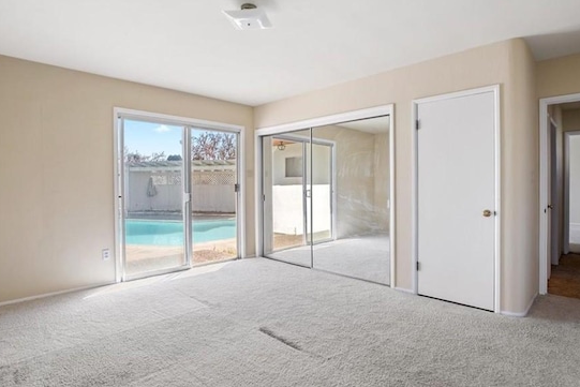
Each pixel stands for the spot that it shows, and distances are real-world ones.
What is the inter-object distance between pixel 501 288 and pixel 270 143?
3.82 metres

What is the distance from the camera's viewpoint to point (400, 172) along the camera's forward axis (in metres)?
3.72

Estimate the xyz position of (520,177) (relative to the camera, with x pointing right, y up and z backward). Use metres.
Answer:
(2.13, 0.15, -2.99)

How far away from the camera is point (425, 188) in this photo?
3.54 metres

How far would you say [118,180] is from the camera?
4.11 m

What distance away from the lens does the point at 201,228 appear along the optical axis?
16.3 ft

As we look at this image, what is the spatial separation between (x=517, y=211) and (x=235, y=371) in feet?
9.18

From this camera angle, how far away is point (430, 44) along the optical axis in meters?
3.09

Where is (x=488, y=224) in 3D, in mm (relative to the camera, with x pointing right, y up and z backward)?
(1909, -298, -3121)

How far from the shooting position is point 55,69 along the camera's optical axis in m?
3.64

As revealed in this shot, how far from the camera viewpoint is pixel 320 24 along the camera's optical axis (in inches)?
107

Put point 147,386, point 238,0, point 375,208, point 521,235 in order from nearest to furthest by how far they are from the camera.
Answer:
point 147,386, point 238,0, point 521,235, point 375,208

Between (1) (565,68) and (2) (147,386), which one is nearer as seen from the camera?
(2) (147,386)

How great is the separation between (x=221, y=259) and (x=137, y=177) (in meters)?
1.83

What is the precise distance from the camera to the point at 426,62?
11.5ft

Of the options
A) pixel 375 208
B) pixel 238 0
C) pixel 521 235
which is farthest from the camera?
pixel 375 208

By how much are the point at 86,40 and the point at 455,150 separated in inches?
146

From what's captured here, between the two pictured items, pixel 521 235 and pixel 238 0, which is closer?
pixel 238 0

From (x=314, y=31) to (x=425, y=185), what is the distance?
1.96 meters

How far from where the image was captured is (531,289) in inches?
132

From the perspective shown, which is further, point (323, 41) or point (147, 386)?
point (323, 41)

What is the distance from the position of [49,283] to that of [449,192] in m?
4.43

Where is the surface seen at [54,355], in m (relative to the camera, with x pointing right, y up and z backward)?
(-1.71, -1.17, -2.38)
